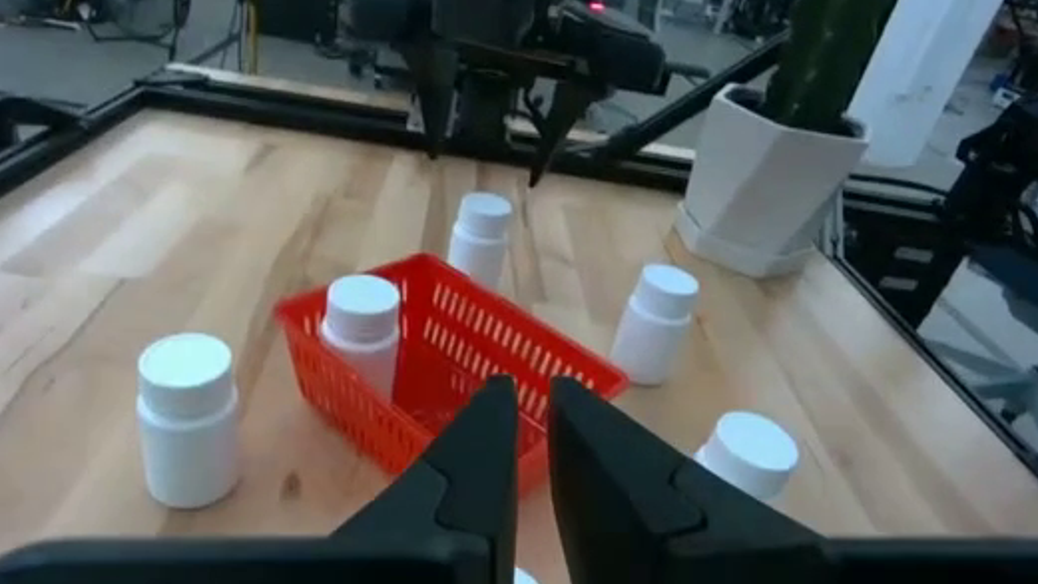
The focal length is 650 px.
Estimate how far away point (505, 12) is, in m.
0.32
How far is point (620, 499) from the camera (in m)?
0.07
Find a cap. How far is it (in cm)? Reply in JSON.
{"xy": [746, 453], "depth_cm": 27.2}
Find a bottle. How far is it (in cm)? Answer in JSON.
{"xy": [188, 413], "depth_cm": 25.5}
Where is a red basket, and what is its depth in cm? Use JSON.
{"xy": [473, 337], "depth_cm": 38.5}
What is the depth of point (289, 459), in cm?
31.8
